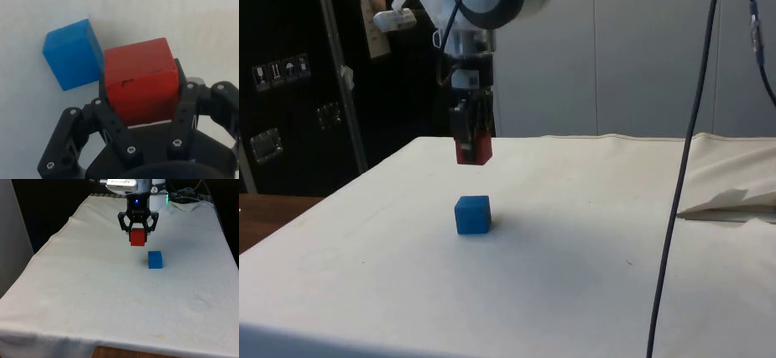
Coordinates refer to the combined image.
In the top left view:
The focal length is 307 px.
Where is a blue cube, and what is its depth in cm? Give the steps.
Position in the image: (72, 53)
Opposite edges: (63, 27), (84, 84)
Apparent span = √((84 − 63)² + (84 − 27)²) = 61 px
Real span ≈ 6.7 cm
Distance = focal length × real span ÷ apparent span = 307 × 6.7 ÷ 61 = 33.7 cm
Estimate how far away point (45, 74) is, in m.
0.378
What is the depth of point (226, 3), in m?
0.326
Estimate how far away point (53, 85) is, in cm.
38.8
